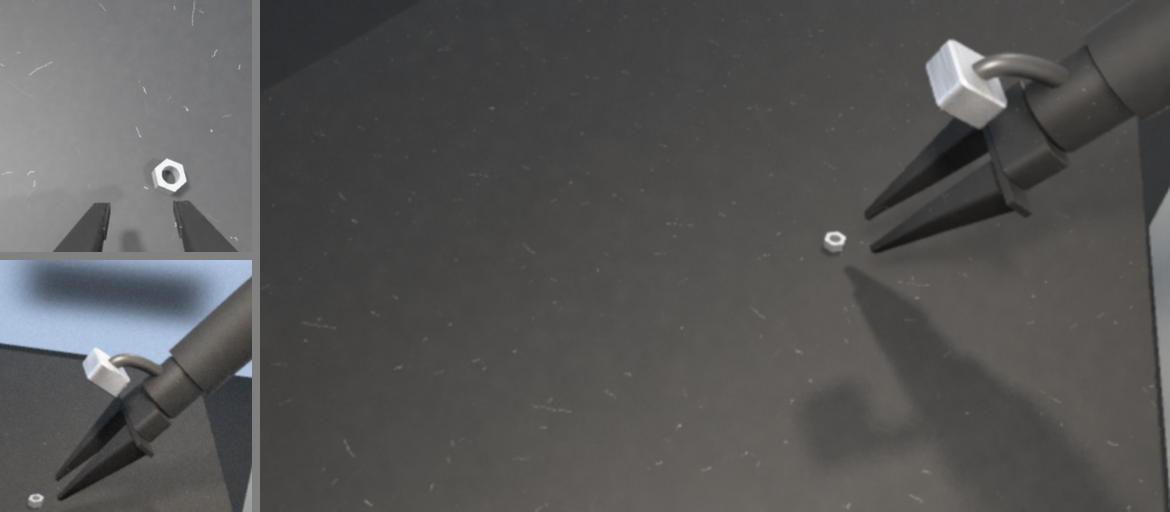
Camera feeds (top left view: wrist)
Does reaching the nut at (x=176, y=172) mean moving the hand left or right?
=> Right
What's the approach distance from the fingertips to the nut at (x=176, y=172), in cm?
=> 4.2 cm
